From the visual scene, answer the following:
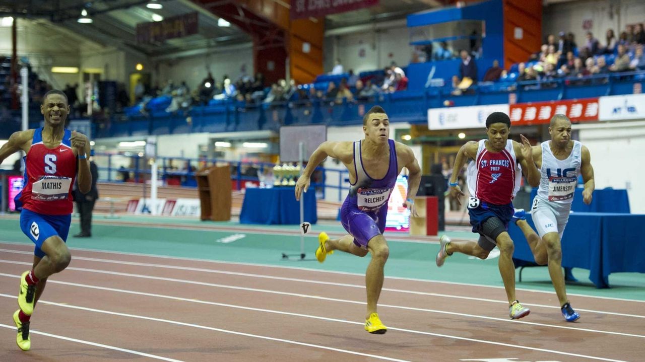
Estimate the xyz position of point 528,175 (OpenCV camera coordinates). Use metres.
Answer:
(2.12, -0.05, 9.18)

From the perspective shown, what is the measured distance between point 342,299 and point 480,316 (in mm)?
2104

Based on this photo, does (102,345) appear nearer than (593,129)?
Yes

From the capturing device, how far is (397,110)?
31.9 m

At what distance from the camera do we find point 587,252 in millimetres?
12086

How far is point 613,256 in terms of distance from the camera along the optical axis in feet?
39.0

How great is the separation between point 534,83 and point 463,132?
454cm

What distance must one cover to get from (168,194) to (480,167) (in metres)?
27.3

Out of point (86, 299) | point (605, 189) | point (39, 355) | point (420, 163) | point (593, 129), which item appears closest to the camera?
point (39, 355)

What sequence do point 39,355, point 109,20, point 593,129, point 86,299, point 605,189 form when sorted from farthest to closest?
1. point 109,20
2. point 593,129
3. point 605,189
4. point 86,299
5. point 39,355

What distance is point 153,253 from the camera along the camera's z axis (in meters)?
18.5

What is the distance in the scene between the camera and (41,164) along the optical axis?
301 inches

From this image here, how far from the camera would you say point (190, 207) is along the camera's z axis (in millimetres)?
28969

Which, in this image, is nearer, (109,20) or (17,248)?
(17,248)

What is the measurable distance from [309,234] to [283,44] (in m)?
23.9

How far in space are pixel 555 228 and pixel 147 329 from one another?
440 centimetres

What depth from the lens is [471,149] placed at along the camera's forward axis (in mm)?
9430

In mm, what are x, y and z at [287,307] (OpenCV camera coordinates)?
(-401, 1468, 10336)

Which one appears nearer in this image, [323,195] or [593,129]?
[593,129]

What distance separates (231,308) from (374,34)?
31.7m

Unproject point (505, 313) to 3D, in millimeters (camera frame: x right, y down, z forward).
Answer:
(2011, 1459, 9805)

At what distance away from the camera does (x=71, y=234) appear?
23.1 metres

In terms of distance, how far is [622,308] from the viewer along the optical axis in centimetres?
1012
